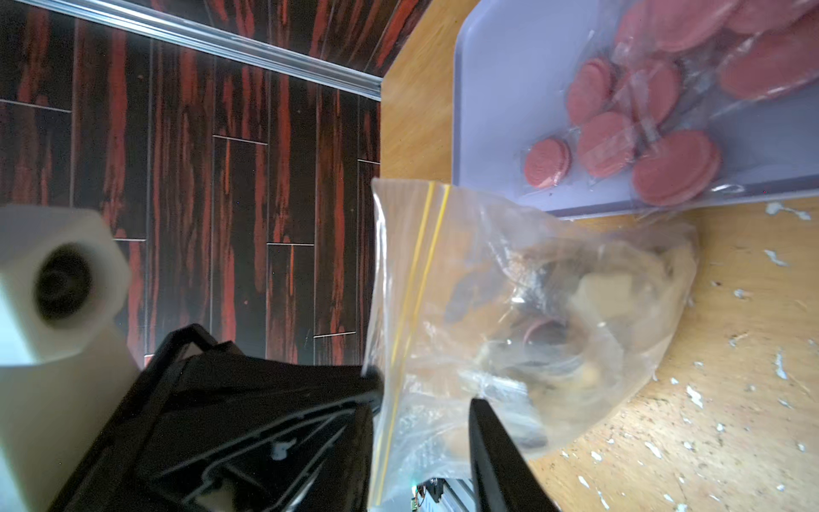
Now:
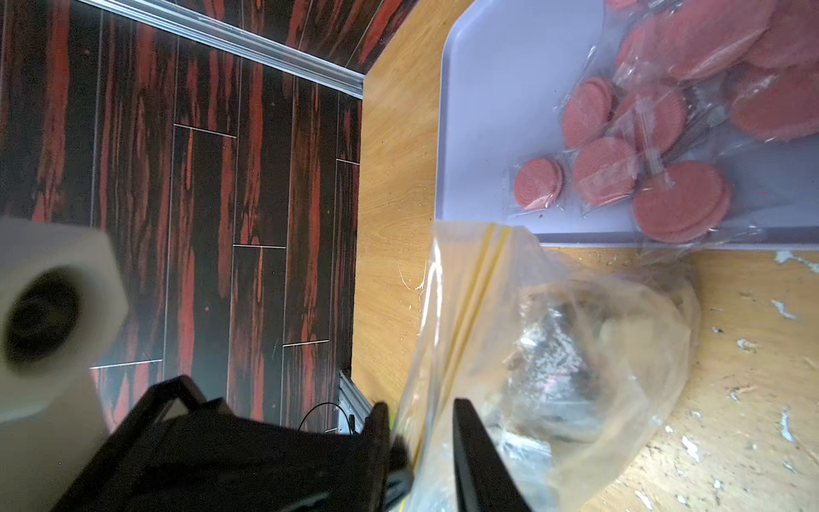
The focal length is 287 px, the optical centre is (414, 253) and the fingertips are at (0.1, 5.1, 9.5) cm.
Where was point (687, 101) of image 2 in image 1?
[679, 72]
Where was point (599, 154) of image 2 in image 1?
[599, 129]
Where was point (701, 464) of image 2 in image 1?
[704, 410]
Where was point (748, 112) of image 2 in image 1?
[732, 76]
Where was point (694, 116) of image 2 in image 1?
[685, 85]
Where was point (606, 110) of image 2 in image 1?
[606, 88]
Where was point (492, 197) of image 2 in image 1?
[505, 180]
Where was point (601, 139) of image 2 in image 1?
[601, 115]
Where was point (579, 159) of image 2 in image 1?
[582, 135]
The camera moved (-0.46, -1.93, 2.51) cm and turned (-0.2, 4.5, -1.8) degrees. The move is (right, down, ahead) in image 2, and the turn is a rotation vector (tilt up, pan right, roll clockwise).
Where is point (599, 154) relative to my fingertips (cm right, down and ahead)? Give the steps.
In image 1: (599, 129)
Lens distortion: small
With the camera's turn undone = (599, 129) rotated by (0.2, -4.5, 1.8) degrees = (572, 139)
Disparity in x = 572 - 599 = -27 px
Pixels from centre = 572 - 414 = 158 px
Depth = (focal length · move right - pixels from centre · move ahead) / disparity = (287 · (-0.46) - 158 · 2.51) / (-27) = (-132.02 - 396.58) / (-27) = -528.6 / (-27) = 19.6 cm
Right of the camera ≈ 12.6 cm
Down from the camera ≈ -6.3 cm
From the fingertips = (right, down, depth) - fingertips = (12.6, -6.3, 19.6) - (0.1, 5.1, 9.5) = (12.5, -11.4, 10.1) cm
Between the fingers? no
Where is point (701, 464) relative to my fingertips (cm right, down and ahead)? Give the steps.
In image 1: (704, 410)
Lens distortion: small
With the camera's turn undone = (704, 410) rotated by (0.2, -4.5, 1.8) degrees = (657, 406)
Disparity in y = 406 - 464 = -58 px
Pixels from centre = 406 - 253 = 153 px
Depth = (focal length · move down - pixels from centre · move ahead) / disparity = (287 · (-1.93) - 153 · 2.51) / (-58) = (-553.91 - 384.03) / (-58) = -937.94 / (-58) = 16.2 cm
Right of the camera ≈ 16.3 cm
Down from the camera ≈ 11.2 cm
From the fingertips = (right, down, depth) - fingertips = (16.3, 11.2, 16.2) - (0.1, 5.1, 9.5) = (16.2, 6.1, 6.7) cm
Between the fingers? no
